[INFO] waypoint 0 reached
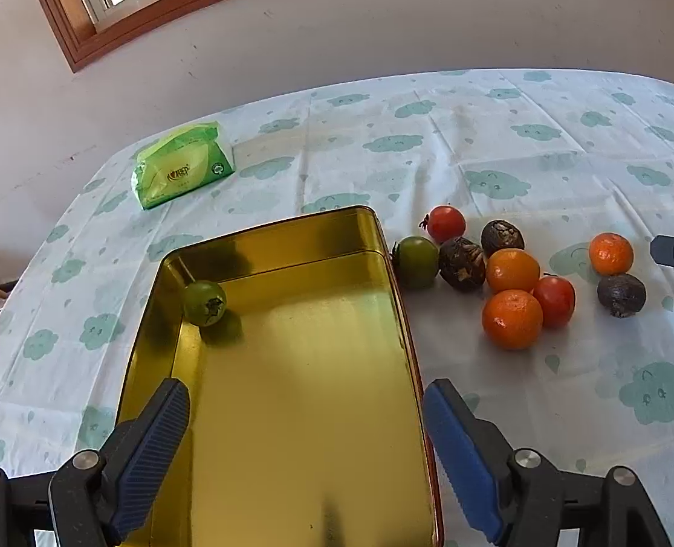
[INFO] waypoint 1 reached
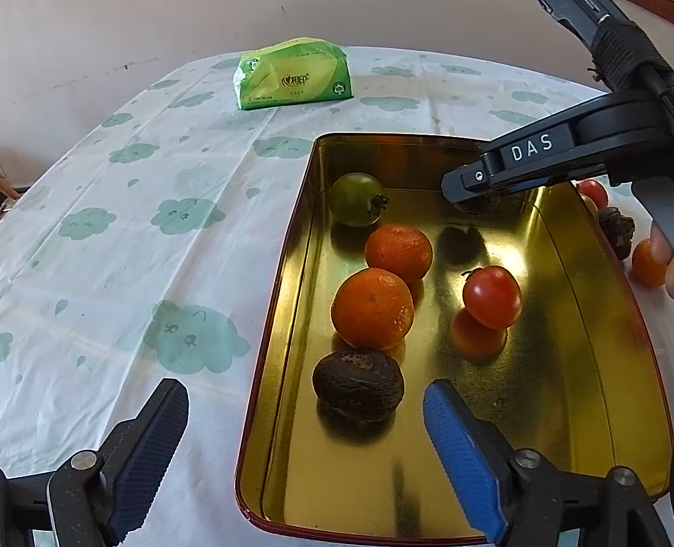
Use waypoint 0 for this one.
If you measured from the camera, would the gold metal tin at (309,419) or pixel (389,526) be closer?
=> Comparing how far the gold metal tin at (309,419) and pixel (389,526) are from the camera, the nearer is pixel (389,526).
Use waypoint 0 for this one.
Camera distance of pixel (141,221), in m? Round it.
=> Looking through the camera, pixel (141,221) is about 0.43 m away.
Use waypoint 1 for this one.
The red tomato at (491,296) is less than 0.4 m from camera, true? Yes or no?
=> Yes.
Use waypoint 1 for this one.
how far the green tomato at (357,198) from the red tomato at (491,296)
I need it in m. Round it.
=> Straight-line distance, the green tomato at (357,198) to the red tomato at (491,296): 0.10 m.
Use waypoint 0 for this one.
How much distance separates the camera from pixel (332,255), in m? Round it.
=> Pixel (332,255) appears at a camera distance of 0.30 m.
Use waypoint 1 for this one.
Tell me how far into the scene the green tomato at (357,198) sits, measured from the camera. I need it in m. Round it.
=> The green tomato at (357,198) has a depth from the camera of 0.23 m.
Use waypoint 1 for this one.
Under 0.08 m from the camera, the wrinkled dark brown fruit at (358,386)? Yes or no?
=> No.
